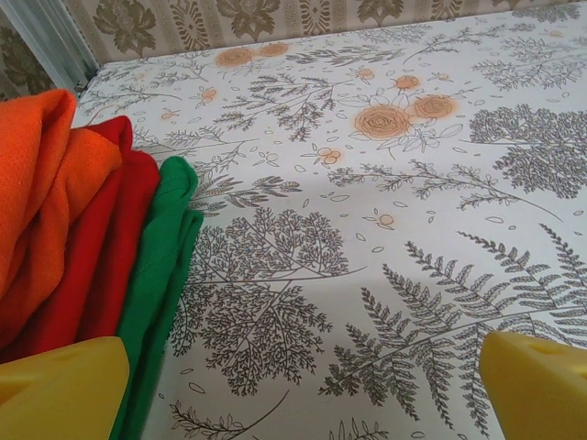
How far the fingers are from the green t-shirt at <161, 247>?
116 mm
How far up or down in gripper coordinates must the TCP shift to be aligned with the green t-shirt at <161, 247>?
21 mm down
